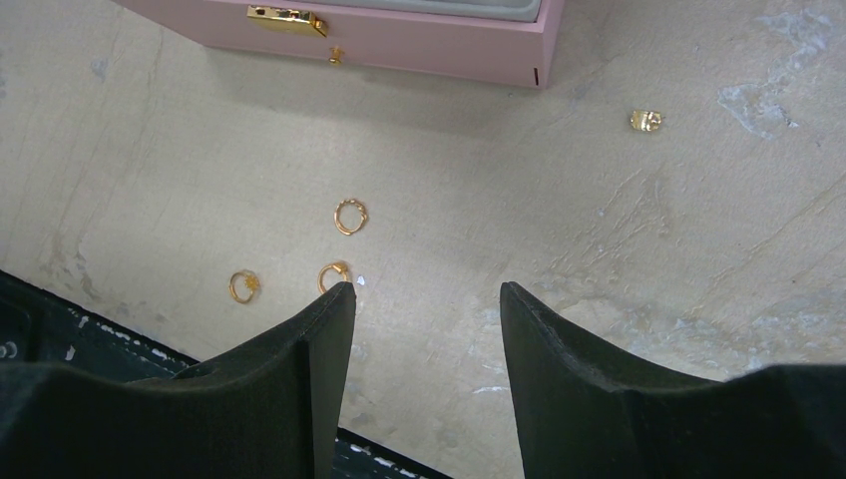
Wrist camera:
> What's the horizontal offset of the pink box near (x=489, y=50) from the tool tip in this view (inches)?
Right: 1.1 inches
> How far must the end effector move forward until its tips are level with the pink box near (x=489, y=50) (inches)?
4.0 inches
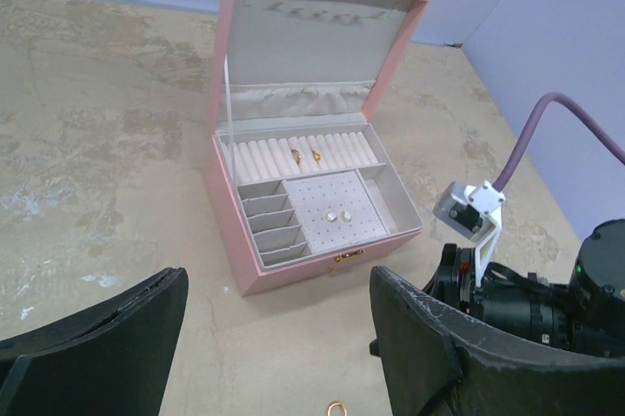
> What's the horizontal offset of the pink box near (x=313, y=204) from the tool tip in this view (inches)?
Right: 1.1 inches
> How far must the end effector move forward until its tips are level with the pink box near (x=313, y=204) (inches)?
8.6 inches
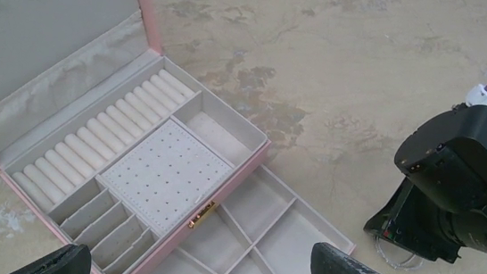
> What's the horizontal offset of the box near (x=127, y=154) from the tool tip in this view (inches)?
Left: 3.5 inches
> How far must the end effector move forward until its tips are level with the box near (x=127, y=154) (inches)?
8.6 inches
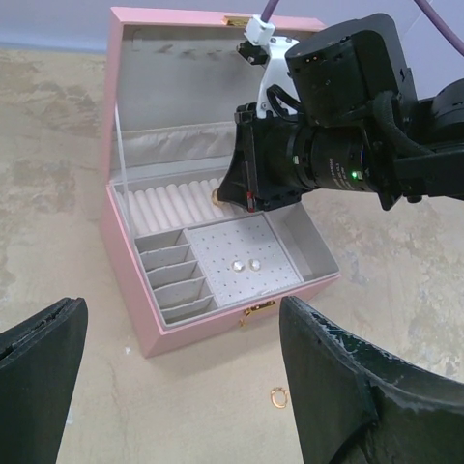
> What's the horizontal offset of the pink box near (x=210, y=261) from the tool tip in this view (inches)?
Right: 0.6 inches
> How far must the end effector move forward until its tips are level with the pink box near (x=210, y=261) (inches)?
7.6 inches
